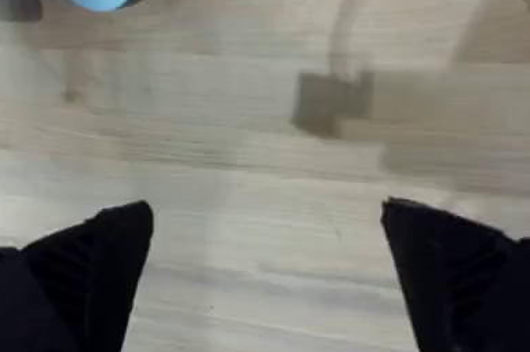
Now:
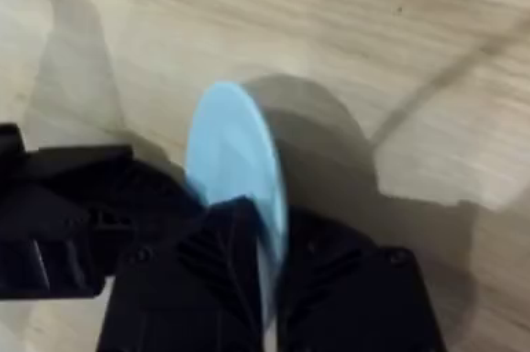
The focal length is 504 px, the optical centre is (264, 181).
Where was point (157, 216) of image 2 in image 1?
out of view
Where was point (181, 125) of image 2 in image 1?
out of view
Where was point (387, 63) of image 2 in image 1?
out of view
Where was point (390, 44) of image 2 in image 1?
out of view
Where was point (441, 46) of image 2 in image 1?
out of view
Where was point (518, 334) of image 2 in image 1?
out of view
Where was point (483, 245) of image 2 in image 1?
out of view
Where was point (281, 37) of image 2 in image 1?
out of view
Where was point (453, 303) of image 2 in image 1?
out of view
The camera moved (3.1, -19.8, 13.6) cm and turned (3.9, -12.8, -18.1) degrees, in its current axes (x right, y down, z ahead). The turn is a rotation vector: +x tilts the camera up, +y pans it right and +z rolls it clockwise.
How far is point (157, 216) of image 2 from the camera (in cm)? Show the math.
Same point in image 1: out of view, so can't triangulate
Depth ≈ 23.3 cm
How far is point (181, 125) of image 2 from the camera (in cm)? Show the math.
Same point in image 1: out of view, so can't triangulate
Depth ≈ 27.1 cm
